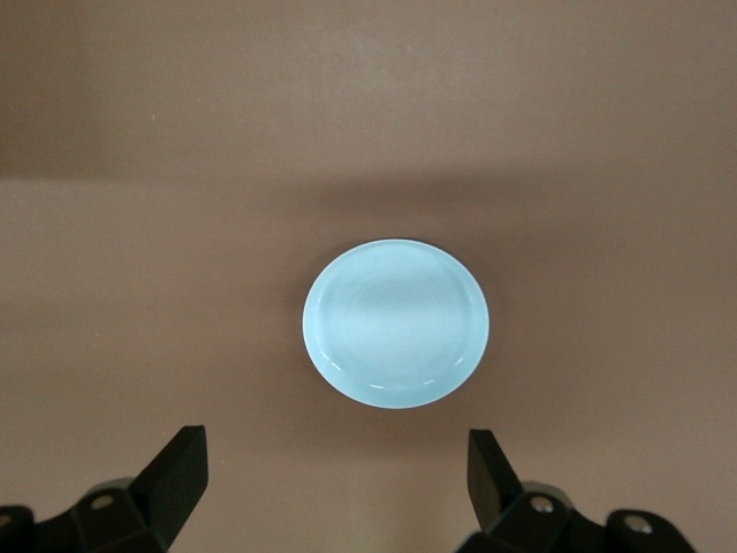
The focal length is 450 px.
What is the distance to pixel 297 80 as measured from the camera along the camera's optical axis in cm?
39.4

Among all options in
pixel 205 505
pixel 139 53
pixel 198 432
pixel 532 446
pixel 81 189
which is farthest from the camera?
pixel 205 505

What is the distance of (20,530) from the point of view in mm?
97

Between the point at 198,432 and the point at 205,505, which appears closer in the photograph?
the point at 198,432

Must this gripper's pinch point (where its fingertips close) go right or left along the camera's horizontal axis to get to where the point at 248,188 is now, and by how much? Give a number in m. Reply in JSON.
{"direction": "left", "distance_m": 0.107}

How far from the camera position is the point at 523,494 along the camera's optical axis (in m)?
0.111

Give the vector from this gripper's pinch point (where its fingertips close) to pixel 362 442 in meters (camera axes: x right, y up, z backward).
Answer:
(0.000, -0.129, -0.347)

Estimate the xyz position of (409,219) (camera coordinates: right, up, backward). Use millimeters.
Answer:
(36, 56, -428)

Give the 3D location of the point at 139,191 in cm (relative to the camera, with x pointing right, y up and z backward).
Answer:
(-22.6, 8.4, -43.2)

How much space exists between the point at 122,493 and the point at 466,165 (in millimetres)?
370

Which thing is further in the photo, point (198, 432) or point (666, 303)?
point (666, 303)

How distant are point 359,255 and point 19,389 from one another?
43.1 centimetres

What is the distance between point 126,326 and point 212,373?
0.344ft

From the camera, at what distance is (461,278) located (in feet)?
1.441

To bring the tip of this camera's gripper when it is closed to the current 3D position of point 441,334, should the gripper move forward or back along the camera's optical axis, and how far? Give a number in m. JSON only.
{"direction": "forward", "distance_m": 0.297}

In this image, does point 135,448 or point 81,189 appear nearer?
point 81,189

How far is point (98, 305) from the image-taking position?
473 mm

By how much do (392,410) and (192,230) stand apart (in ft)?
0.934

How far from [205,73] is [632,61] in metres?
0.371

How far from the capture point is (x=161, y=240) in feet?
1.465

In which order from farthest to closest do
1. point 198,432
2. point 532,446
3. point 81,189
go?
point 532,446 > point 81,189 > point 198,432

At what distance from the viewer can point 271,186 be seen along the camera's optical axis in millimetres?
424

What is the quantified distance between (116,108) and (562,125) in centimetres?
40.7

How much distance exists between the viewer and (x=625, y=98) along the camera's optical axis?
385 mm

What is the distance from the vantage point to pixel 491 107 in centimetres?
39.2

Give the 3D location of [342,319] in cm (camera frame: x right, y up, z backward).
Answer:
(-3.0, -4.3, -46.1)

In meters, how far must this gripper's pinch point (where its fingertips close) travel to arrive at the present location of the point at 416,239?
0.292
